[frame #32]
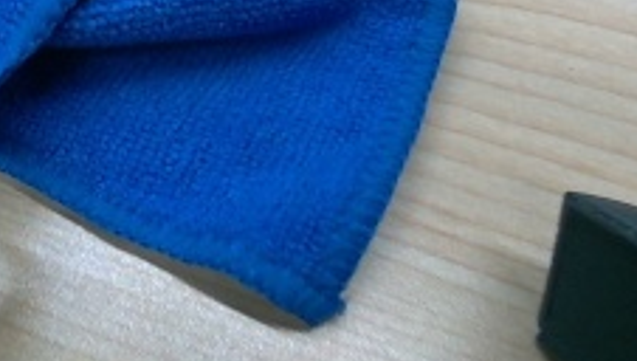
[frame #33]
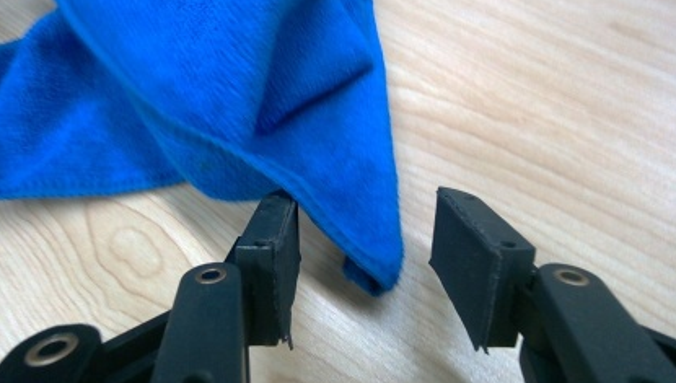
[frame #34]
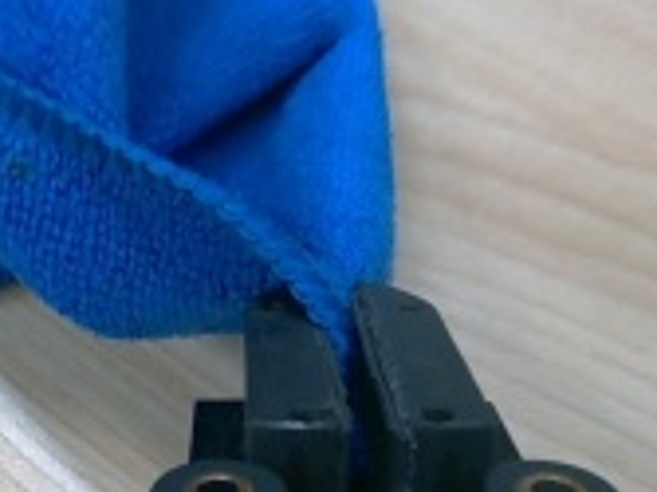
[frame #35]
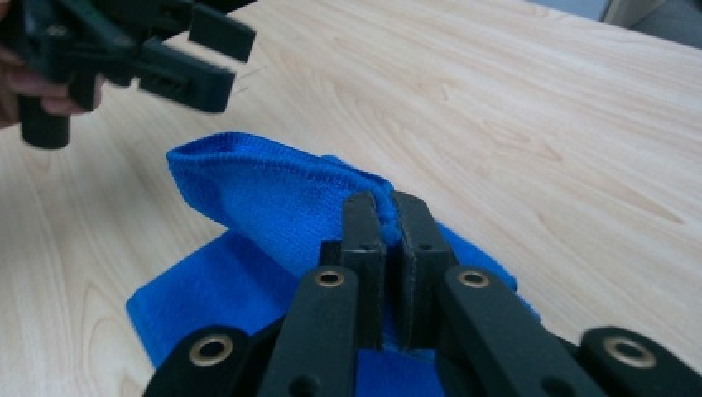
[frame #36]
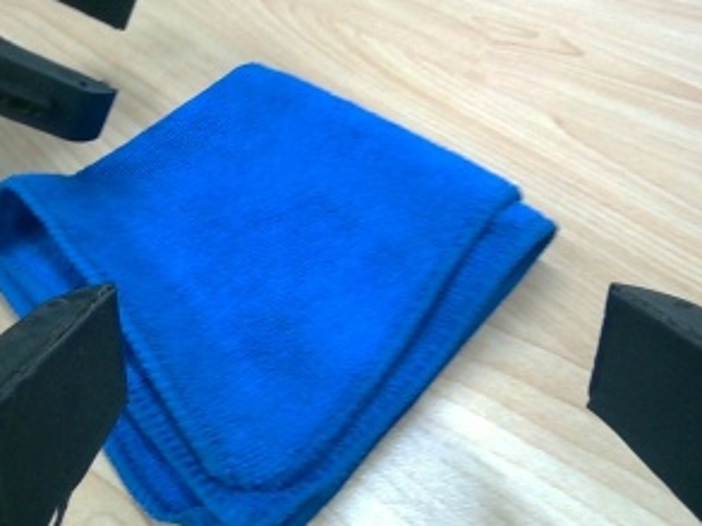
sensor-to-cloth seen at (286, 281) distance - 6.8 in.
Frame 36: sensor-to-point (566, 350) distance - 6.6 in.
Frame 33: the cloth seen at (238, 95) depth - 4.4 in.
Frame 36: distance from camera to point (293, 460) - 5.3 in.
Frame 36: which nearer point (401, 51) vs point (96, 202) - Point (96, 202).
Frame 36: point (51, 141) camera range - 9.6 in.
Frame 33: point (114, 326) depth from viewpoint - 4.4 in.
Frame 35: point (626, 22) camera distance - 50.3 in.
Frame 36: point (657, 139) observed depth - 8.7 in.
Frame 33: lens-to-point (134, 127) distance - 5.7 in.
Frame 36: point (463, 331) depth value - 6.2 in.
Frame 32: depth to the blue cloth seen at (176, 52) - 4.7 in.
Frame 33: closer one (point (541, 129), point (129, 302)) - Point (129, 302).
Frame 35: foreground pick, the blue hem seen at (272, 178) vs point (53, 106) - The blue hem seen at (272, 178).
